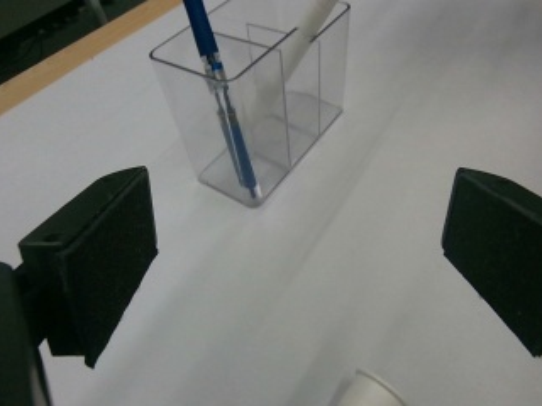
Question: How far into the scene is the spot at (x=58, y=252), counting from the camera? Measure in metres. A rough figure will do.
Answer: 0.06 meters

Question: In this picture, how far from the camera is the spot at (x=480, y=48)? Measure in metres. A rough figure will do.
Answer: 0.35 meters

Question: I want to know how far the spot at (x=193, y=95) is from the camera. Measure in metres. A rough figure will do.
Answer: 0.20 meters

Question: distance from camera to the spot at (x=441, y=48)? Measure in metres. A rough figure will do.
Answer: 0.35 meters

